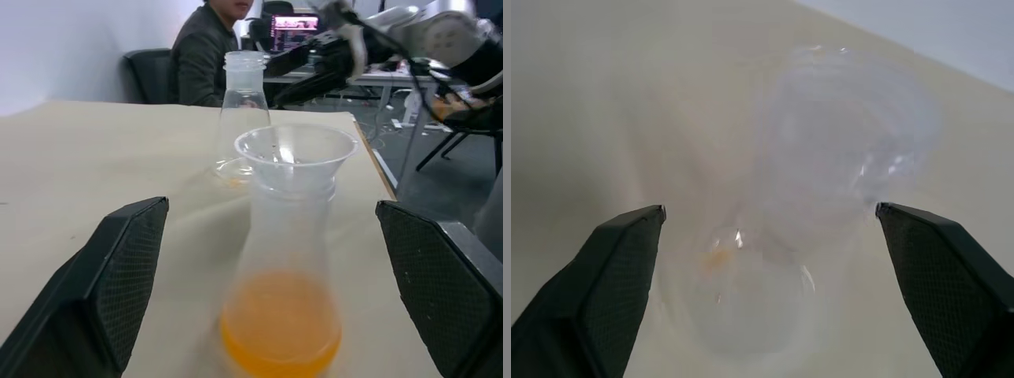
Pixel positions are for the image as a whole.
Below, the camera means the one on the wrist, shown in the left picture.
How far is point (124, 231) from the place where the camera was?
0.227ft

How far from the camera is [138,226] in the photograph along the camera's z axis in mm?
76

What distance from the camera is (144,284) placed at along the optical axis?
78mm

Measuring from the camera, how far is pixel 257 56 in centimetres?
30.1

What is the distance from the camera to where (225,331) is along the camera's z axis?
0.194 metres

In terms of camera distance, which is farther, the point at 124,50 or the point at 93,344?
the point at 124,50

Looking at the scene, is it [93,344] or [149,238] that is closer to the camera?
[93,344]

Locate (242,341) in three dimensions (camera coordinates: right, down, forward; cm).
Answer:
(-0.5, 9.1, 18.6)

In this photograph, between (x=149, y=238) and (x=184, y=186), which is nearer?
(x=149, y=238)

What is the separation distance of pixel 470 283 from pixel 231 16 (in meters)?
1.039

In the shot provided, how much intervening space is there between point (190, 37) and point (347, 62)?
2.391 feet

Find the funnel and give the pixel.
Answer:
[295,154]

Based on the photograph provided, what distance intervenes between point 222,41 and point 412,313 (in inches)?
39.39

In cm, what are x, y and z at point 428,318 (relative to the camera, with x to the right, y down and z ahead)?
(4.2, 3.1, 7.3)

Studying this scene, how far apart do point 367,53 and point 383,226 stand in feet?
0.943

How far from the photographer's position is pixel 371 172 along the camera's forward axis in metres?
0.416

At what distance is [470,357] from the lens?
0.062m

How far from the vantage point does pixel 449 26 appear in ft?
1.022
